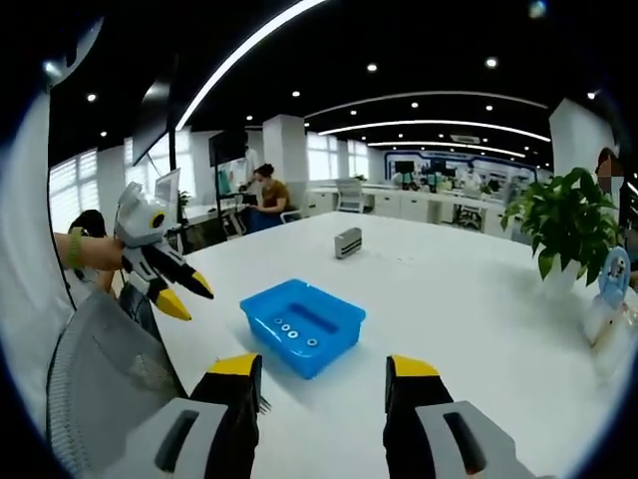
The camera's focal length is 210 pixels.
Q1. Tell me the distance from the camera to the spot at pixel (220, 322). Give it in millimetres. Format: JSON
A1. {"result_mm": 348}

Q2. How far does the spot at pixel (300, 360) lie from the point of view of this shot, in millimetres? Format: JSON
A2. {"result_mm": 223}

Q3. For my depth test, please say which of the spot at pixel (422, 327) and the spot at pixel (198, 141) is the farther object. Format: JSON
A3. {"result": "spot at pixel (198, 141)"}

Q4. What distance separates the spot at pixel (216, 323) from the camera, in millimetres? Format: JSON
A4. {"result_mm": 344}

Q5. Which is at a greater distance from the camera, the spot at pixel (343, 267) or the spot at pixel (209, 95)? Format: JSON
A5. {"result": "spot at pixel (209, 95)"}

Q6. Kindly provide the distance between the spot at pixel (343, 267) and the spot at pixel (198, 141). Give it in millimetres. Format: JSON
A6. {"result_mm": 4476}

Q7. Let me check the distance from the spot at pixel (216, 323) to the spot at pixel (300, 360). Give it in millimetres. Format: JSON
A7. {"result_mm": 210}

